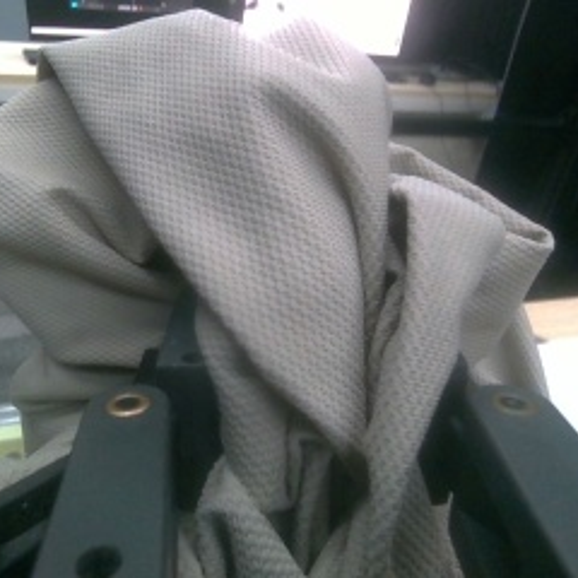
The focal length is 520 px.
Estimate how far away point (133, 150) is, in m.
0.09
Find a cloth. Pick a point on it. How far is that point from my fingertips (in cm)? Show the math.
Where the fingertips would meet: at (285, 323), depth: about 11.4 cm
Cloth: at (189, 148), depth: about 8.4 cm
Forward = object depth - fingertip depth = 8.4 - 11.4 = -3.0 cm
Right of the fingertips: about -1.8 cm
Down from the fingertips: about -3.0 cm
Straight-line distance = sqrt(forward^2 + right^2 + down^2) = sqrt((-3.0)^2 + (-1.8)^2 + (-3.0)^2) = 4.6 cm
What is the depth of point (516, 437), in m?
0.07
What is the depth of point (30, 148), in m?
0.10
